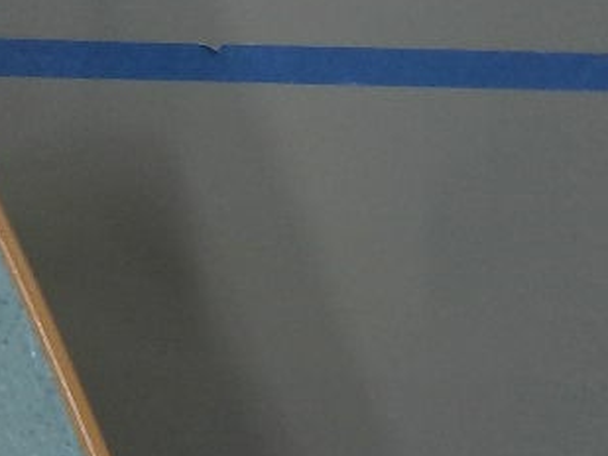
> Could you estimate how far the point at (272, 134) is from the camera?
9.6 inches
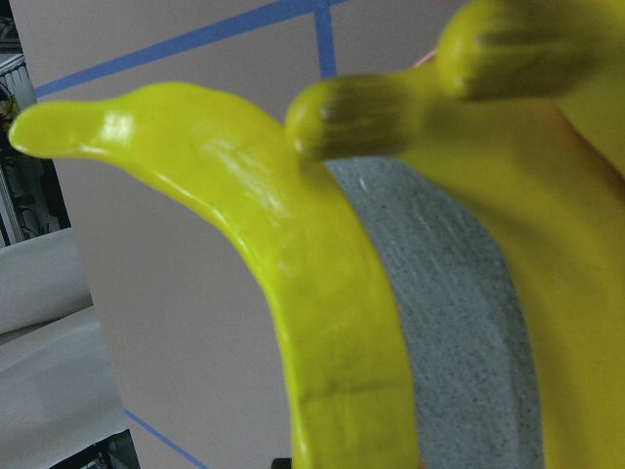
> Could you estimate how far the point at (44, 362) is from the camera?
40.4 inches
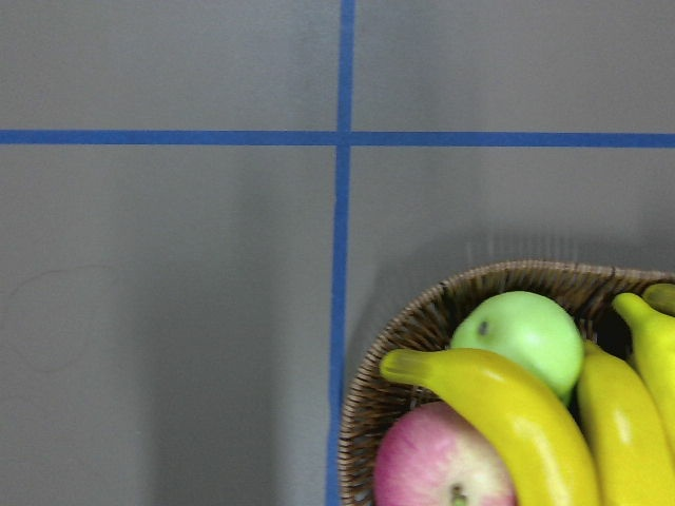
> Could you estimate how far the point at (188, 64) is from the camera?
13.5 inches
